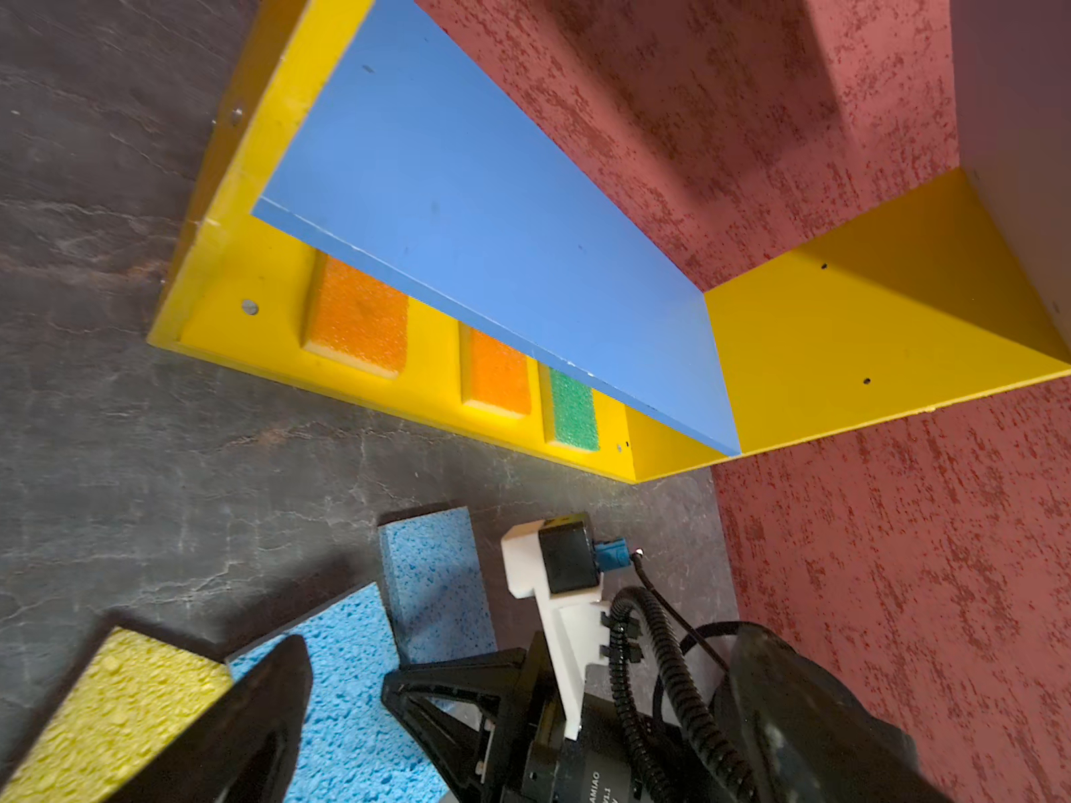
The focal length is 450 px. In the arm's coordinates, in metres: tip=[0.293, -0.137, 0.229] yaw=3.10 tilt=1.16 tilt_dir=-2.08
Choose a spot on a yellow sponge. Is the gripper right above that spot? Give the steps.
Yellow sponge: pixel (144, 690)
Where the gripper would land: (210, 663)
Offset right in the picture ≈ -0.024 m
Offset up in the picture ≈ -0.009 m
Picture right, in the arm's axes = (cos(yaw), sin(yaw)) = (cos(3.10), sin(3.10)) = (-0.999, 0.042)
Picture up, in the arm's axes = (-sin(yaw), cos(yaw)) = (-0.042, -0.999)
Move = offset right × picture right + offset up × picture up = -0.024 × (-0.999, 0.042) + (-0.009) × (-0.042, -0.999) = (0.024, 0.008) m
New position = tip + move = (0.293, -0.137) + (0.024, 0.008) = (0.317, -0.129) m
Distance to move = √(0.024² + 0.008²) = 0.025 m
Lined up (within 0.02 m)? 0.025 ≥ 0.02, so no
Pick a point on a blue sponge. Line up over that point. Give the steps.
Blue sponge: pixel (363, 759)
Where the gripper would land: (210, 663)
Offset right in the picture ≈ 0.083 m
Offset up in the picture ≈ -0.043 m
Picture right, in the arm's axes = (cos(yaw), sin(yaw)) = (cos(3.10), sin(3.10)) = (-0.999, 0.042)
Picture up, in the arm's axes = (-sin(yaw), cos(yaw)) = (-0.042, -0.999)
Move = offset right × picture right + offset up × picture up = 0.083 × (-0.999, 0.042) + (-0.043) × (-0.042, -0.999) = (-0.081, 0.046) m
New position = tip + move = (0.293, -0.137) + (-0.081, 0.046) = (0.212, -0.091) m
Distance to move = √((-0.081)² + 0.046²) = 0.093 m
Lined up before moving (within 0.02 m)? 0.093 ≥ 0.02, so no
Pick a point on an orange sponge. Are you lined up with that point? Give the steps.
Orange sponge: pixel (354, 327)
Where the gripper would land: (210, 663)
Offset right in the picture ≈ 0.029 m
Offset up in the picture ≈ 0.193 m
Picture right, in the arm's axes = (cos(yaw), sin(yaw)) = (cos(3.10), sin(3.10)) = (-0.999, 0.042)
Picture up, in the arm's axes = (-sin(yaw), cos(yaw)) = (-0.042, -0.999)
Move = offset right × picture right + offset up × picture up = 0.029 × (-0.999, 0.042) + 0.193 × (-0.042, -0.999) = (-0.037, -0.192) m
New position = tip + move = (0.293, -0.137) + (-0.037, -0.192) = (0.256, -0.329) m
Distance to move = √((-0.037)² + (-0.192)²) = 0.196 m
Lined up (within 0.02 m)? 0.196 ≥ 0.02, so no
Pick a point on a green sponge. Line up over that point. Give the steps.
Green sponge: pixel (568, 399)
Where the gripper would land: (210, 663)
Offset right in the picture ≈ 0.269 m
Offset up in the picture ≈ 0.231 m
Picture right, in the arm's axes = (cos(yaw), sin(yaw)) = (cos(3.10), sin(3.10)) = (-0.999, 0.042)
Picture up, in the arm's axes = (-sin(yaw), cos(yaw)) = (-0.042, -0.999)
Move = offset right × picture right + offset up × picture up = 0.269 × (-0.999, 0.042) + 0.231 × (-0.042, -0.999) = (-0.278, -0.219) m
New position = tip + move = (0.293, -0.137) + (-0.278, -0.219) = (0.015, -0.356) m
Distance to move = √((-0.278)² + (-0.219)²) = 0.354 m
Lined up before moving (within 0.02 m)? 0.354 ≥ 0.02, so no
